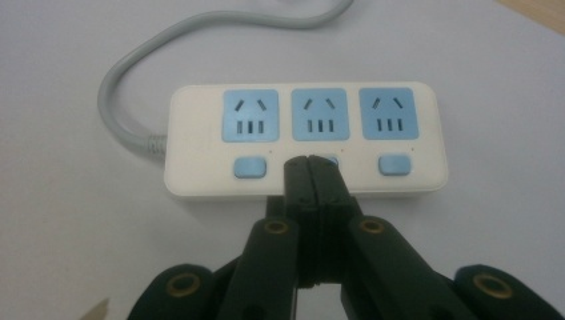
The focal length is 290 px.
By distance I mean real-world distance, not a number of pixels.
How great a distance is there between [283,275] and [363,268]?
0.019m

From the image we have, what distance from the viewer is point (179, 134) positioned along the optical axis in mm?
173

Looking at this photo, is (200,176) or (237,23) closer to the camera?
(200,176)

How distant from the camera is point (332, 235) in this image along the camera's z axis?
7.9cm

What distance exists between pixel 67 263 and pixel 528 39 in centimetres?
37.0

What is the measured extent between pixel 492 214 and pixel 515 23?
158 mm

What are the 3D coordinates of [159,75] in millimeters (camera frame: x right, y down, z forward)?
(-92, -63, 216)

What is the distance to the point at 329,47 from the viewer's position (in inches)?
8.79

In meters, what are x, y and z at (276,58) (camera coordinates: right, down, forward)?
(-0.004, -0.077, 0.220)

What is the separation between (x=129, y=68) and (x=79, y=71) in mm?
39

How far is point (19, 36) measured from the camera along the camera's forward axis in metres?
0.224

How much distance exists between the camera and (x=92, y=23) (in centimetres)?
22.7

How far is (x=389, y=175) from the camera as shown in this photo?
167mm

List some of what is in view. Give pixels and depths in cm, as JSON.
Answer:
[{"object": "white power strip", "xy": [303, 136], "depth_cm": 17.2}]

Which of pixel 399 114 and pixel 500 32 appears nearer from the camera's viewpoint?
pixel 399 114

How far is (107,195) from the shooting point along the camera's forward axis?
19.3 cm

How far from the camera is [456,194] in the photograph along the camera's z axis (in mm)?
196
